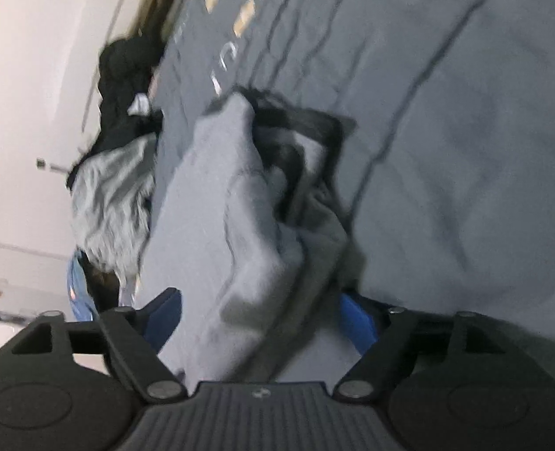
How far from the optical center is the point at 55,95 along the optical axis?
141.4 cm

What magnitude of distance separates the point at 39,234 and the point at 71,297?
1282 mm

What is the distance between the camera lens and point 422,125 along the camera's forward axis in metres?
0.127

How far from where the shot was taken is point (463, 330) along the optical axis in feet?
0.247

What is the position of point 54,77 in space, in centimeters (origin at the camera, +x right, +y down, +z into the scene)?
(-121.7, -80.6, 134.8)

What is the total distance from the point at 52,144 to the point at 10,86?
472 millimetres

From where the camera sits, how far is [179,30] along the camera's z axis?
0.921 m

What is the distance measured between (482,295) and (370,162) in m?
0.081

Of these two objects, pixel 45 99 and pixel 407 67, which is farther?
pixel 45 99

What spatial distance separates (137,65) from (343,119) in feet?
4.260

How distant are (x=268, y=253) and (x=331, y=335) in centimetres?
6.1

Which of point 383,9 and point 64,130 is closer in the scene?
point 383,9

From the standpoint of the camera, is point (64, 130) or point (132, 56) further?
point (64, 130)

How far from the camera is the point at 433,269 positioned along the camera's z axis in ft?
0.380

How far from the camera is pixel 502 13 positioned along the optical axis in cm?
9.2

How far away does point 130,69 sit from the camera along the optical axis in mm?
1164

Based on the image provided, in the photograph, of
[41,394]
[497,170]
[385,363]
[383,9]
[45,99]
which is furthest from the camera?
[45,99]

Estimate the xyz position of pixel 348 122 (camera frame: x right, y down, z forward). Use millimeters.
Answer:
(38, -55, 166)

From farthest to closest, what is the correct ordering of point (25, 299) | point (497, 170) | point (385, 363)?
point (25, 299), point (497, 170), point (385, 363)

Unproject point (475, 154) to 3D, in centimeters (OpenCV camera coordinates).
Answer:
(7.5, -2.6, 10.5)

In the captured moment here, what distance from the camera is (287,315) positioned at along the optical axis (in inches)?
6.03

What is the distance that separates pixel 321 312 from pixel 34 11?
1938 millimetres

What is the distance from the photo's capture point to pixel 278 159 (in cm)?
16.6
